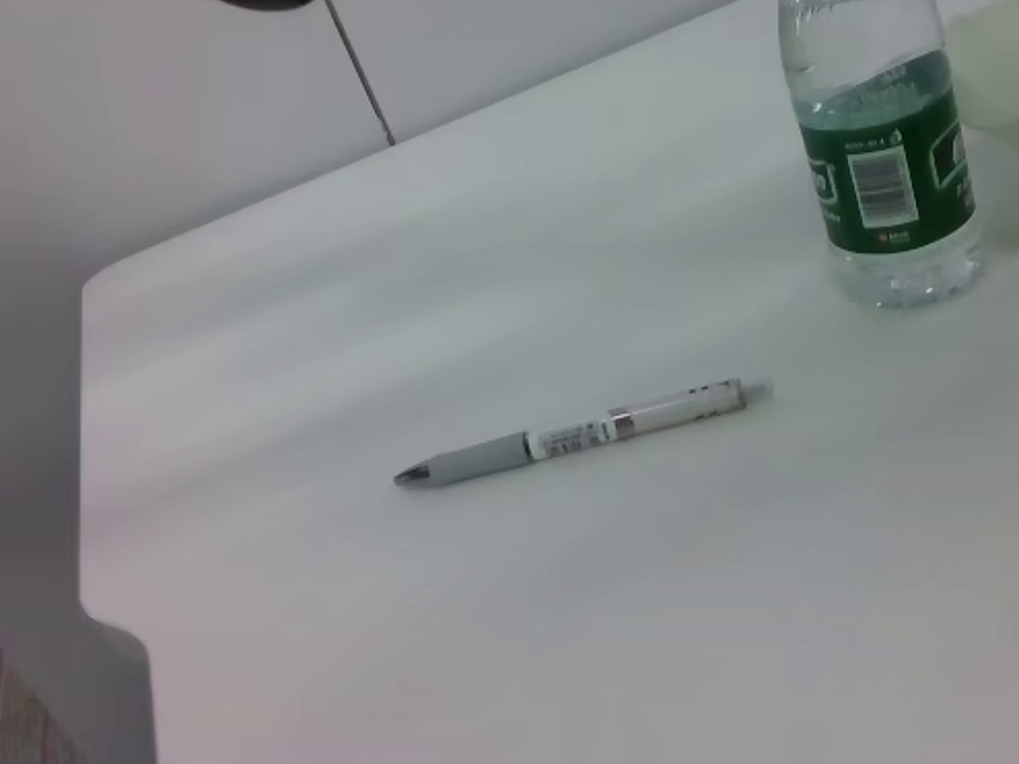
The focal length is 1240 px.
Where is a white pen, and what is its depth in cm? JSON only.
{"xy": [721, 398], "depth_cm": 46.3}
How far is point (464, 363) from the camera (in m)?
0.561
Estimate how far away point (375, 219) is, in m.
0.758
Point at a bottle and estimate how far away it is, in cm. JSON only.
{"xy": [867, 68], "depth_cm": 44.8}
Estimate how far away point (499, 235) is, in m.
0.681
